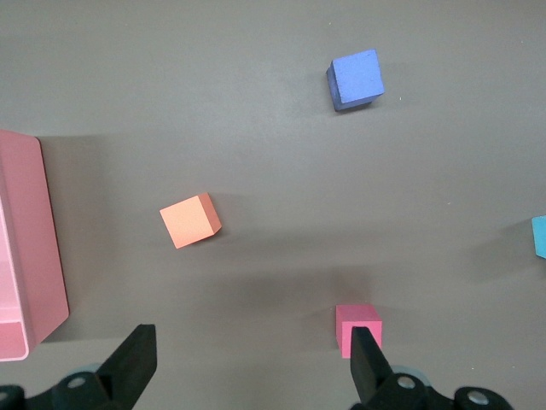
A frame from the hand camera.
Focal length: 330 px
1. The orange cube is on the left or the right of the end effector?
Left
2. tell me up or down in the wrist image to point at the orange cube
Up
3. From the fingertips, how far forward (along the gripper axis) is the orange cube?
About 303 millimeters
